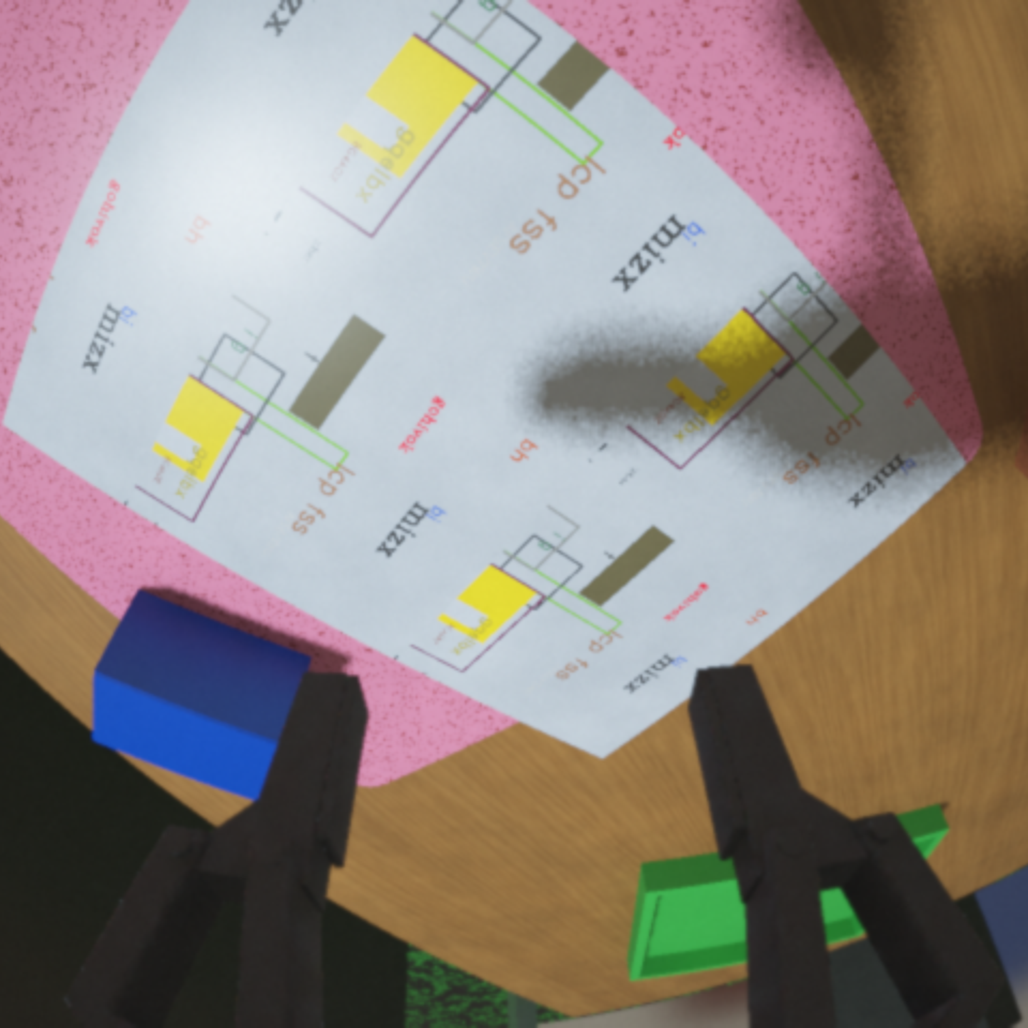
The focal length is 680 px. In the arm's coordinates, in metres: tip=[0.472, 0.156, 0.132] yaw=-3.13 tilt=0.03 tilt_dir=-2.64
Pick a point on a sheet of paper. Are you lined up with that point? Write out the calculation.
Sheet of paper: pixel (465, 356)
Where the gripper would land: (513, 418)
Error right in the picture ≈ -0.014 m
Error up in the picture ≈ 0.021 m
Picture right, in the arm's axes = (cos(yaw), sin(yaw)) = (cos(-3.13), sin(-3.13)) = (-1.000, -0.012)
Picture up, in the arm's axes = (-sin(yaw), cos(yaw)) = (0.012, -1.000)
Move = error right · picture right + error up · picture up = -0.014 · (-1.000, -0.012) + 0.021 · (0.012, -1.000) = (0.014, -0.021) m
Goal = tip + move = (0.472, 0.156) + (0.014, -0.021) = (0.486, 0.135) m
Length of the move = √(0.014² + (-0.021)²) = 0.025 m
Lined up (within 0.02 m)? 0.025 ≥ 0.02, so no
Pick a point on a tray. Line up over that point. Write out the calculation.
Tray: pixel (718, 911)
Where the gripper would land: (513, 418)
Error right in the picture ≈ 0.144 m
Error up in the picture ≈ -0.403 m
Picture right, in the arm's axes = (cos(yaw), sin(yaw)) = (cos(-3.13), sin(-3.13)) = (-1.000, -0.012)
Picture up, in the arm's axes = (-sin(yaw), cos(yaw)) = (0.012, -1.000)
Move = error right · picture right + error up · picture up = 0.144 · (-1.000, -0.012) + (-0.403) · (0.012, -1.000) = (-0.149, 0.401) m
Goal = tip + move = (0.472, 0.156) + (-0.149, 0.401) = (0.323, 0.557) m
Length of the move = √((-0.149)² + 0.401²) = 0.428 m
Lined up before the move (within 0.02 m)? 0.428 ≥ 0.02, so no
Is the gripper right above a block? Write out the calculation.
Block: pixel (193, 694)
Where the gripper would land: (513, 418)
Error right in the picture ≈ -0.119 m
Error up in the picture ≈ -0.084 m
Picture right, in the arm's axes = (cos(yaw), sin(yaw)) = (cos(-3.13), sin(-3.13)) = (-1.000, -0.012)
Picture up, in the arm's axes = (-sin(yaw), cos(yaw)) = (0.012, -1.000)
Move = error right · picture right + error up · picture up = -0.119 · (-1.000, -0.012) + (-0.084) · (0.012, -1.000) = (0.118, 0.085) m
Goal = tip + move = (0.472, 0.156) + (0.118, 0.085) = (0.590, 0.241) m
Length of the move = √(0.118² + 0.085²) = 0.145 m
Lined up (within 0.02 m)? 0.145 ≥ 0.02, so no
